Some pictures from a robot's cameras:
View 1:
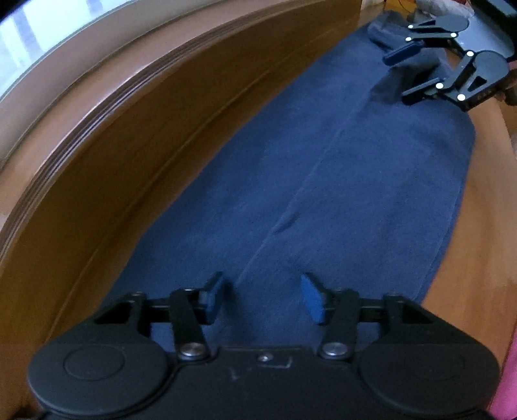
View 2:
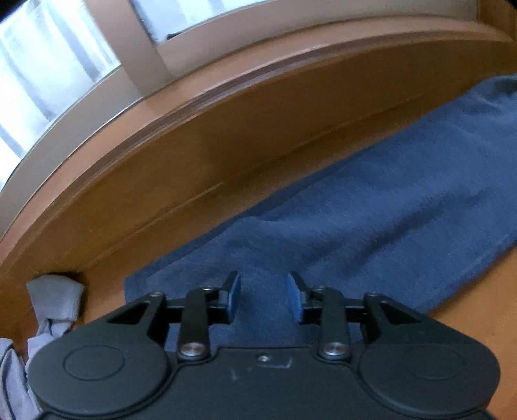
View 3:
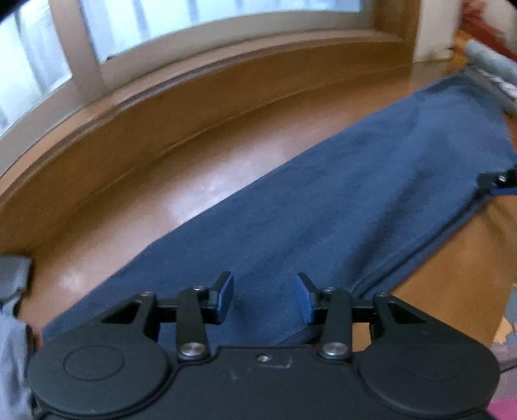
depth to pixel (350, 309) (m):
0.087
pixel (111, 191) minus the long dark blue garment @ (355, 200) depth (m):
0.044
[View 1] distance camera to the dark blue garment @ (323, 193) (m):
0.183
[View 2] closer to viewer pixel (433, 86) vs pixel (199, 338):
pixel (199, 338)
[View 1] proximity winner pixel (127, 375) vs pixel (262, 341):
pixel (127, 375)
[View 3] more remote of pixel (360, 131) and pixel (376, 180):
pixel (360, 131)
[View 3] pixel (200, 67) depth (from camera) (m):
0.274
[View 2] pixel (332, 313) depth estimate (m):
0.080
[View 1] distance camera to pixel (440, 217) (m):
0.183
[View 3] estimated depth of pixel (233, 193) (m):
0.268
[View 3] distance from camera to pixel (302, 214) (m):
0.233
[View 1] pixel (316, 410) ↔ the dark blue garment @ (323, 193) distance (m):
0.161
